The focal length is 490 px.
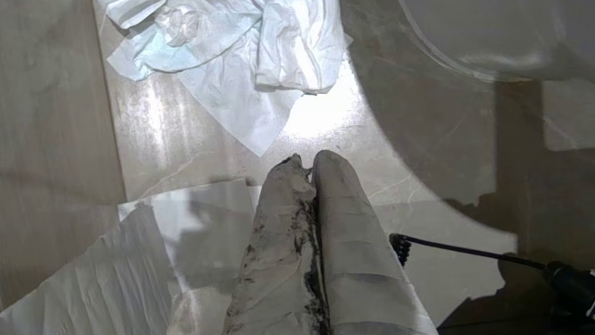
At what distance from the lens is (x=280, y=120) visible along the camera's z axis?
0.616 m

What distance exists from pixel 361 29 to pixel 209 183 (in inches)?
10.39

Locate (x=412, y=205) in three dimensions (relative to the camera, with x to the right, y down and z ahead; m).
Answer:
(0.144, 0.049, 0.630)

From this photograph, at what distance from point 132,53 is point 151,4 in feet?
0.217

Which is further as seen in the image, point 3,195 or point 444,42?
point 444,42

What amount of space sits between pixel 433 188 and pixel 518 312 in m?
0.201

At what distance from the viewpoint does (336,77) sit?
24.00 inches

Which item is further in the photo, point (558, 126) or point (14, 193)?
point (558, 126)

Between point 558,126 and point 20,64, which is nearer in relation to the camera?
point 20,64

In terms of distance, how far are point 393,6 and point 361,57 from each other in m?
0.071

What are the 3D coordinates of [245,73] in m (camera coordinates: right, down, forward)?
(-0.063, -0.113, 0.604)

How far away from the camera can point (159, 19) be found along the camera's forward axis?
0.583 m

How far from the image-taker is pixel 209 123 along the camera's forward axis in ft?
2.013

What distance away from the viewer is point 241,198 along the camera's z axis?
24.42 inches

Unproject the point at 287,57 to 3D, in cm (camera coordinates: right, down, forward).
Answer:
(-1.2, -12.8, 58.5)

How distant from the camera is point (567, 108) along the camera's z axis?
0.630 meters

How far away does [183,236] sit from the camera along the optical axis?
0.626m

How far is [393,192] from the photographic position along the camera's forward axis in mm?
628

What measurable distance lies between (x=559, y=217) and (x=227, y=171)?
1.388 ft

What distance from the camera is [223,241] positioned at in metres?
0.626

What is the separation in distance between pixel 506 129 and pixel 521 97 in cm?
4.3
